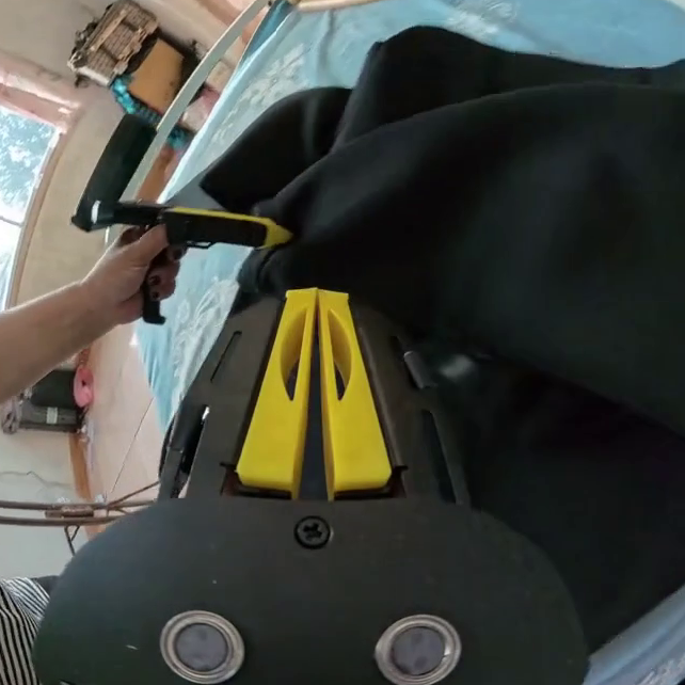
Input: Please report the distance between the lens and point column 559, row 397. (in inches) A rough figure will do.
Output: 8 inches
Input: For this photo, is point column 457, row 63 or point column 142, row 434 closer to the camera?
Output: point column 457, row 63
Input: Camera-to-point column 48, row 245 range (inches)? A rough figure will do.
Output: 99 inches
Input: What's nearer the camera in this picture, point column 154, row 57 or point column 439, row 46?
Output: point column 439, row 46
Input: How far does point column 499, row 70 lie from the point of view of this shot (inches)? A rough figure will do.
Output: 9 inches
